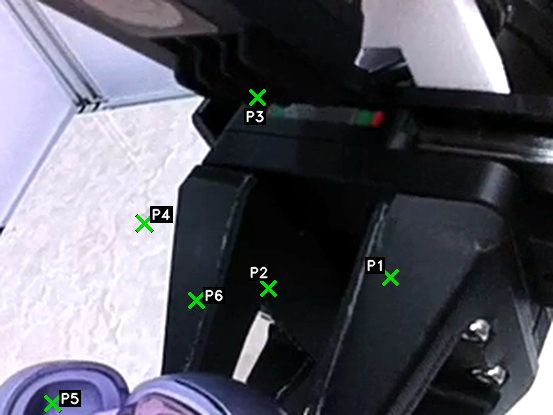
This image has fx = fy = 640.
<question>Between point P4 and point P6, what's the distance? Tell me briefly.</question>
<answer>Around 53.4 cm.</answer>
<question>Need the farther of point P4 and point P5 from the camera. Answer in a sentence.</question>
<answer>Point P4 is the more distant one.</answer>
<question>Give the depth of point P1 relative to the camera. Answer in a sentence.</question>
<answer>I'd say 10.0 cm.</answer>
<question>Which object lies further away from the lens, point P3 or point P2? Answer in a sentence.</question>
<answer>The more distant is point P2.</answer>
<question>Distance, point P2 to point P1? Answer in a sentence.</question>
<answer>That's roughly 3.9 cm.</answer>
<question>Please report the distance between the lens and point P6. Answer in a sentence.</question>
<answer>It's about 12.3 cm away.</answer>
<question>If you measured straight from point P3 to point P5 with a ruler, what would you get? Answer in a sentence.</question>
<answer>It's about 6.1 cm.</answer>
